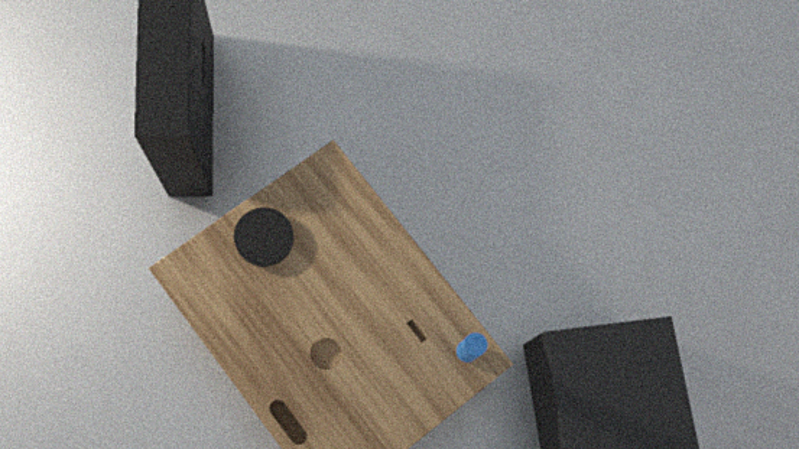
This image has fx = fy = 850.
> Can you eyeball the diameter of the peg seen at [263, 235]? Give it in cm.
3 centimeters
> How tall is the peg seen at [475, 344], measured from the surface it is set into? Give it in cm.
3 centimeters
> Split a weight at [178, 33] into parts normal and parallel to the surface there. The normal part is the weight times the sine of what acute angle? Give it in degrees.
90°
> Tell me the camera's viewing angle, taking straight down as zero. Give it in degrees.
17°
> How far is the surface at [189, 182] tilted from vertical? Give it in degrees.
0°
